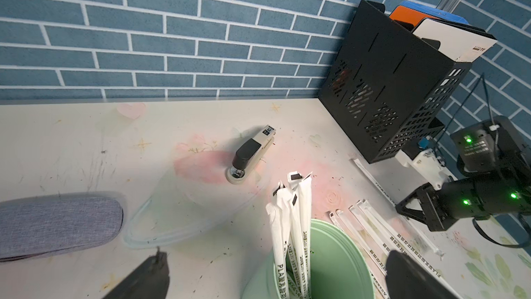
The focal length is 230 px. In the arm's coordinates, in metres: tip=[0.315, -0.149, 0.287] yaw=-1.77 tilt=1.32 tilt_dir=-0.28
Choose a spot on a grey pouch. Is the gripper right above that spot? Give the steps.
Grey pouch: at (33, 227)
Spot straight below the gripper: below the picture
Offset right in the picture ≈ -0.226 m
Offset up in the picture ≈ 0.093 m
Picture right, in the arm's axes = (cos(yaw), sin(yaw)) = (cos(-1.77), sin(-1.77)) = (-0.198, -0.980)
Picture up, in the arm's axes = (-sin(yaw), cos(yaw)) = (0.980, -0.198)
Move = offset right × picture right + offset up × picture up = -0.226 × (-0.198, -0.980) + 0.093 × (0.980, -0.198) = (0.136, 0.203) m
Goal = tip + move = (0.315, -0.149) + (0.136, 0.203) = (0.451, 0.054) m
Length of the move = √(0.136² + 0.203²) = 0.244 m
Lined up (within 0.02 m)? 0.244 ≥ 0.02, so no
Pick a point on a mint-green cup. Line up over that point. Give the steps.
Mint-green cup: at (339, 262)
Spot straight below the gripper: below the picture
Offset right in the picture ≈ 0.117 m
Offset up in the picture ≈ 0.058 m
Picture right, in the arm's axes = (cos(yaw), sin(yaw)) = (cos(-1.77), sin(-1.77)) = (-0.198, -0.980)
Picture up, in the arm's axes = (-sin(yaw), cos(yaw)) = (0.980, -0.198)
Move = offset right × picture right + offset up × picture up = 0.117 × (-0.198, -0.980) + 0.058 × (0.980, -0.198) = (0.034, -0.126) m
Goal = tip + move = (0.315, -0.149) + (0.034, -0.126) = (0.349, -0.275) m
Length of the move = √(0.034² + (-0.126)²) = 0.131 m
Already lined up (within 0.02 m)? 0.131 ≥ 0.02, so no
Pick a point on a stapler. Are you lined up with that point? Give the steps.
Stapler: at (250, 151)
Spot straight below the gripper: below the picture
Offset right in the picture ≈ 0.019 m
Offset up in the picture ≈ 0.248 m
Picture right, in the arm's axes = (cos(yaw), sin(yaw)) = (cos(-1.77), sin(-1.77)) = (-0.198, -0.980)
Picture up, in the arm's axes = (-sin(yaw), cos(yaw)) = (0.980, -0.198)
Move = offset right × picture right + offset up × picture up = 0.019 × (-0.198, -0.980) + 0.248 × (0.980, -0.198) = (0.239, -0.068) m
Goal = tip + move = (0.315, -0.149) + (0.239, -0.068) = (0.554, -0.217) m
Length of the move = √(0.239² + (-0.068)²) = 0.248 m
Lined up (within 0.02 m)? 0.248 ≥ 0.02, so no
